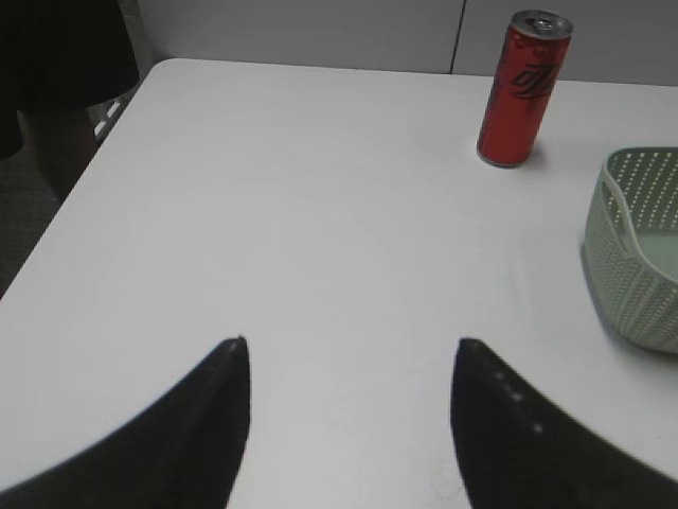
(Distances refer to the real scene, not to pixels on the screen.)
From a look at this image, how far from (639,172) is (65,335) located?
1.541 feet

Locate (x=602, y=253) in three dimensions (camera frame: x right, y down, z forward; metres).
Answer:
(0.199, 0.013, 0.398)

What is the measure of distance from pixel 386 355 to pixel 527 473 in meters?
0.313

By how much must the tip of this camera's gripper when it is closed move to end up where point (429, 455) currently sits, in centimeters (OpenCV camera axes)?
(5.6, 10.8, 21.6)

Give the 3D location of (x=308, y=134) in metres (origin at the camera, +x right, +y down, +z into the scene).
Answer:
(-0.033, -0.113, 0.569)

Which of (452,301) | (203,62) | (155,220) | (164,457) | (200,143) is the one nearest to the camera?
(164,457)

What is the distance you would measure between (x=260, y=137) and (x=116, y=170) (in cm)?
14.8

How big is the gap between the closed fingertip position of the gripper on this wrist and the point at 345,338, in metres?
0.277

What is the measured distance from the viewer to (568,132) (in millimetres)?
582

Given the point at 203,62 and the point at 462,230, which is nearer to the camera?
the point at 462,230

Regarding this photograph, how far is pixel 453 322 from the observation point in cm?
40.6

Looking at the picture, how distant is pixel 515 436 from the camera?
82 millimetres

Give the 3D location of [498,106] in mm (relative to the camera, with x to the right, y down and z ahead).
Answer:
(153, -125, 503)

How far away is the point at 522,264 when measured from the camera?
448 millimetres

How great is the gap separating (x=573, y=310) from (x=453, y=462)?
16.4 cm

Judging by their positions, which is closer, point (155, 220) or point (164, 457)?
point (164, 457)

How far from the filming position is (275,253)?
1.476ft

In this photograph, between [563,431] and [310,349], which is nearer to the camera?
[563,431]

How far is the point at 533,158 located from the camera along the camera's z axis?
54.9 centimetres

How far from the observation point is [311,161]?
53.7 centimetres

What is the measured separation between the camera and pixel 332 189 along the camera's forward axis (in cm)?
50.9

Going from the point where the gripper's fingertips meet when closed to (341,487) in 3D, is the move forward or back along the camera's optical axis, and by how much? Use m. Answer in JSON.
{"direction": "forward", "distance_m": 0.202}

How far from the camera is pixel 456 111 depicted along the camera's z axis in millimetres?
604

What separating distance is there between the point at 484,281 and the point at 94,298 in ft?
1.032

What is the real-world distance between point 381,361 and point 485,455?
290 mm

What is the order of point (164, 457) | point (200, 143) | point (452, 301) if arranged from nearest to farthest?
1. point (164, 457)
2. point (452, 301)
3. point (200, 143)

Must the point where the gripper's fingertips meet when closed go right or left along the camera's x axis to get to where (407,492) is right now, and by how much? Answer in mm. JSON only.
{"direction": "right", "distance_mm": 39}
